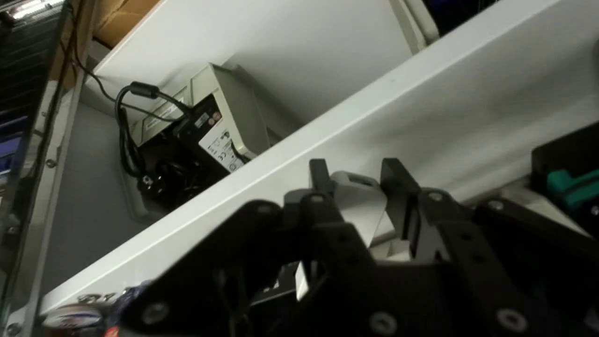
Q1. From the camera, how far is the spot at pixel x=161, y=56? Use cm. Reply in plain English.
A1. By my estimate, the spot at pixel x=161, y=56 is 47 cm from the camera.

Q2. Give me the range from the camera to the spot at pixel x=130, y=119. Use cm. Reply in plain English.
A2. The spot at pixel x=130, y=119 is at a depth of 55 cm.

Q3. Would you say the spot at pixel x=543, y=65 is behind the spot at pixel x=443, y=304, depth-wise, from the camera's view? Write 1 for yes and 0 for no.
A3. 1

